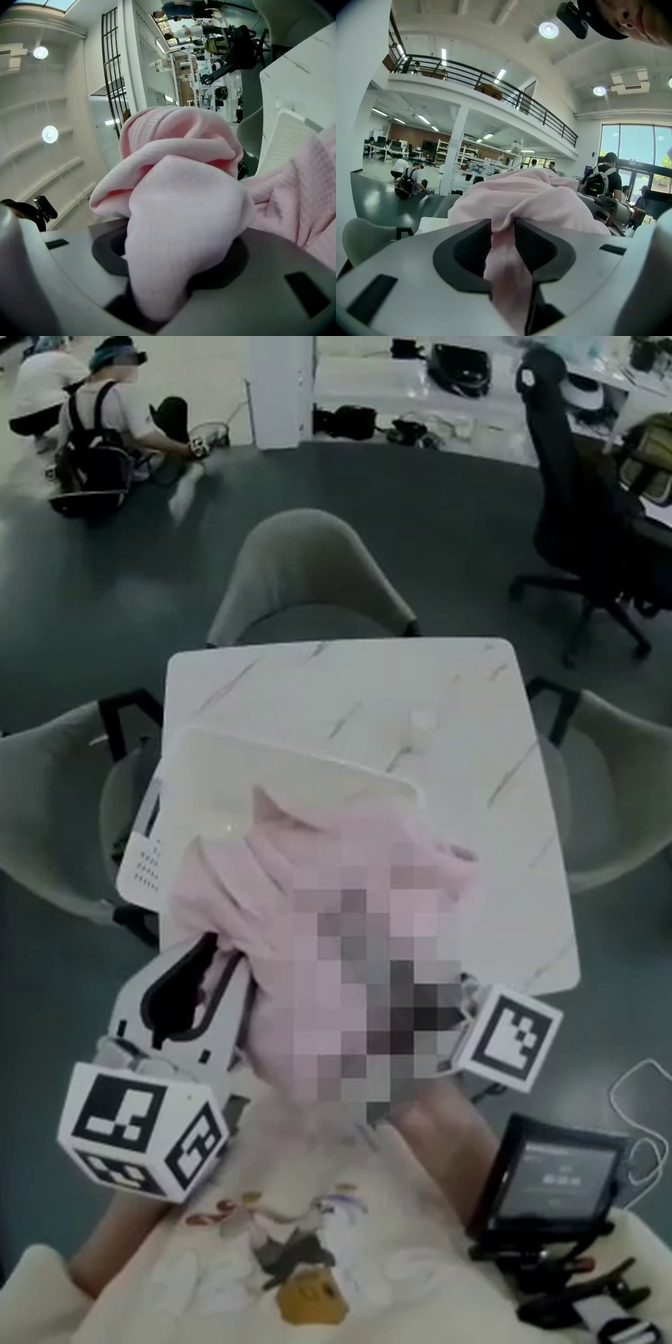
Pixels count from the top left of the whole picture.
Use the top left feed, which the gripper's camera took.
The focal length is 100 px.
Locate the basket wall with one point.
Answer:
(284, 141)

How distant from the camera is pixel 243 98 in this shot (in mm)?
1755

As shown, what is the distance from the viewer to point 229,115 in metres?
2.16

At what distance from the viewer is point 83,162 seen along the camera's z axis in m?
3.67

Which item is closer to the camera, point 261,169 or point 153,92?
point 261,169

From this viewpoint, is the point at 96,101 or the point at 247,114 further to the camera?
the point at 96,101

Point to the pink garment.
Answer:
[171, 217]

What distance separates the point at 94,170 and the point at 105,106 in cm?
324.9

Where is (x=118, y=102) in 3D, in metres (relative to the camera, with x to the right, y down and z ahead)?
(-1.670, -2.172, 2.763)

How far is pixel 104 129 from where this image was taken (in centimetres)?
439.4

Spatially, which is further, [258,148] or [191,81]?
[191,81]

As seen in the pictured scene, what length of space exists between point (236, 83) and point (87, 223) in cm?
782.3

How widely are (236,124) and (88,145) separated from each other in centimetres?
559.9

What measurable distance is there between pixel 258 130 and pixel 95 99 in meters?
5.67

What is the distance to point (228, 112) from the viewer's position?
2.20m

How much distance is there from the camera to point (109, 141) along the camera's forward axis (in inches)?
189.99

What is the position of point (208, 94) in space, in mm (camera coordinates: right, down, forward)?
(960, -1738, 1901)

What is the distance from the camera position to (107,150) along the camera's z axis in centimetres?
476.6

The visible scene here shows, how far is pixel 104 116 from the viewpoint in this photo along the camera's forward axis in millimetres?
4179
